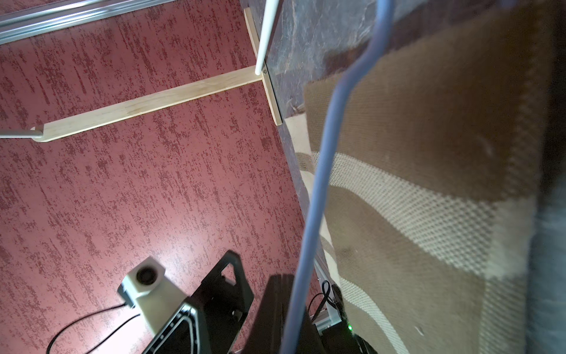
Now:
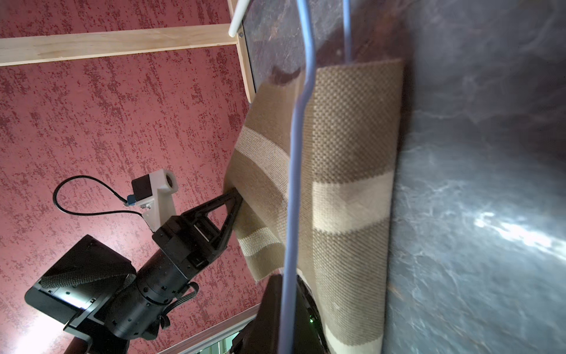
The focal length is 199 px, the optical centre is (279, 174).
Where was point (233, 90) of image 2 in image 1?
[263, 117]
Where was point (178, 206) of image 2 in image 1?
[223, 222]
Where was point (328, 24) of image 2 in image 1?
[320, 57]
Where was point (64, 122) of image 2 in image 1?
[140, 159]
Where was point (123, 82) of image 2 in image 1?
[179, 123]
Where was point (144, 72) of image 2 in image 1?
[193, 113]
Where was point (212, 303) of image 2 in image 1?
hidden
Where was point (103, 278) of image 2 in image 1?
moved
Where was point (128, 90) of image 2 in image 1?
[182, 129]
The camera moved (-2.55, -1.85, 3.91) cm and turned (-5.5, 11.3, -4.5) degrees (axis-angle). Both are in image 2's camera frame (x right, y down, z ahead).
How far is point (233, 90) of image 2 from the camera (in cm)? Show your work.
Same point in image 1: (263, 117)
Lens distortion: small, but non-square pixels can throw off triangulation
Depth by eye ≈ 51.7 cm
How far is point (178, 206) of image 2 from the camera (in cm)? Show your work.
Same point in image 1: (223, 222)
Lens distortion: small
Corrected for the turn = (223, 222) rotated by (5.5, -11.3, 4.5) degrees = (176, 199)
Shift in y = 199 − 206 = -7 px, too small to triangulate
Depth by eye ≈ 53.6 cm
